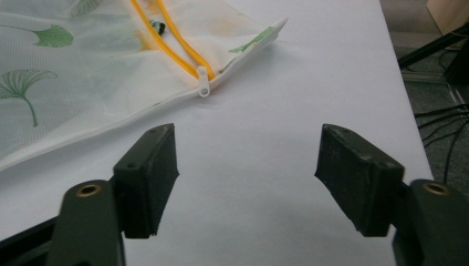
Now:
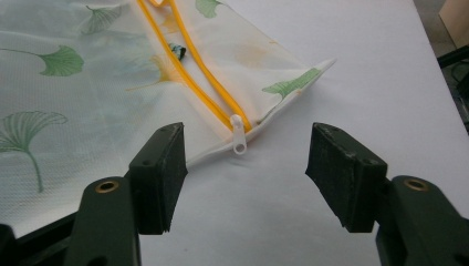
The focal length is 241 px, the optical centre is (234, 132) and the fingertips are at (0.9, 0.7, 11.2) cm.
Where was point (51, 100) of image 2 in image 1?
[44, 66]
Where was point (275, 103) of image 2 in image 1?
[236, 56]
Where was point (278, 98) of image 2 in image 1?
[239, 53]
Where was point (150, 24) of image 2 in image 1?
[134, 7]
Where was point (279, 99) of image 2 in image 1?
[239, 54]
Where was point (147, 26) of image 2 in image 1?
[131, 8]
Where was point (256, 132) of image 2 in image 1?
[219, 80]
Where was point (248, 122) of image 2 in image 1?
[212, 72]
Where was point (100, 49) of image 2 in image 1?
[88, 27]
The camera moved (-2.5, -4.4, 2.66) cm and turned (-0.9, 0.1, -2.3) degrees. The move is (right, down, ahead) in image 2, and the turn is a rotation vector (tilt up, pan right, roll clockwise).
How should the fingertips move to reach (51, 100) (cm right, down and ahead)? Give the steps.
Same point in image 1: (44, 66)
Lens distortion: small
Without the rotation = (44, 66) rotated by (0.9, -0.1, 2.3) degrees = (45, 54)
Parallax in y = 54 − 100 = -46 px
Pixels from centre = 54 − 132 = -78 px
Depth = (focal length × move down − pixels from centre × move ahead) ÷ parallax = (241 × (-4.4) − (-78) × 2.66) ÷ (-46) = (-1060.4 − (-207.48)) ÷ (-46) = -852.92 ÷ (-46) = 18.5 cm
Right of the camera ≈ -14.2 cm
Down from the camera ≈ -2.5 cm
From the fingertips = (right, down, depth) − fingertips = (-14.2, -2.5, 18.5) − (0.9, 0.7, 11.2) = (-15.1, -3.2, 7.3) cm
Would closing now pinch that exact spot? no
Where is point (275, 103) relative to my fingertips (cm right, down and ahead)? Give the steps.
Same point in image 1: (236, 56)
Lens distortion: small
Without the rotation = (236, 56) rotated by (0.9, -0.1, 2.3) degrees = (239, 52)
Parallax in y = 52 − 103 = -51 px
Pixels from centre = 52 − 132 = -80 px
Depth = (focal length × move down − pixels from centre × move ahead) ÷ parallax = (241 × (-4.4) − (-80) × 2.66) ÷ (-51) = (-1060.4 − (-212.8)) ÷ (-51) = -847.6 ÷ (-51) = 16.6 cm
Right of the camera = (x − centre x) × depth ÷ focal length = (275 − 234) × 16.6 ÷ 241 = 2.8 cm
Down from the camera = (y − centre y) × depth ÷ focal length = (103 − 132) × 16.6 ÷ 241 = -2.0 cm
From the fingertips = (right, down, depth) − fingertips = (2.8, -2.0, 16.6) − (0.9, 0.7, 11.2) = (1.9, -2.7, 5.4) cm
Would closing now pinch that exact spot? no
